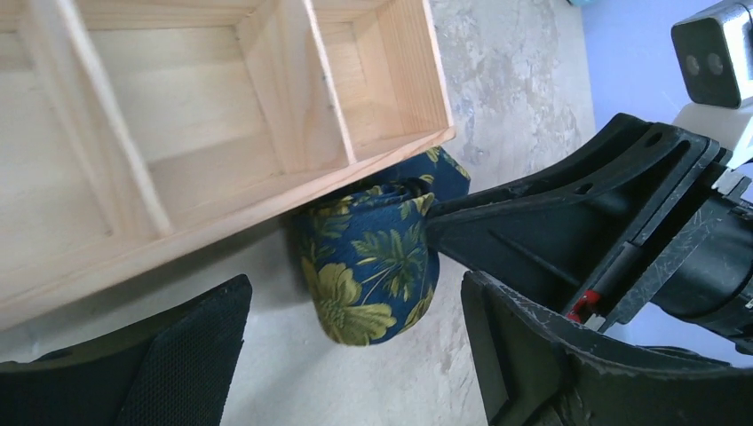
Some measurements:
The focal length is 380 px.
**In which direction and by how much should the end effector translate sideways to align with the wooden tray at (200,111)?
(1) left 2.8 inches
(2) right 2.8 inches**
1

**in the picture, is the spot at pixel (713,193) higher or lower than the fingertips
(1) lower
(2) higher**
2

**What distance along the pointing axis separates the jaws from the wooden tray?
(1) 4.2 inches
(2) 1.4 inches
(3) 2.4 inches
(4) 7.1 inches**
3

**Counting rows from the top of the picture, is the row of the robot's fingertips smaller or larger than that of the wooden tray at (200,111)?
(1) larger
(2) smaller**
1

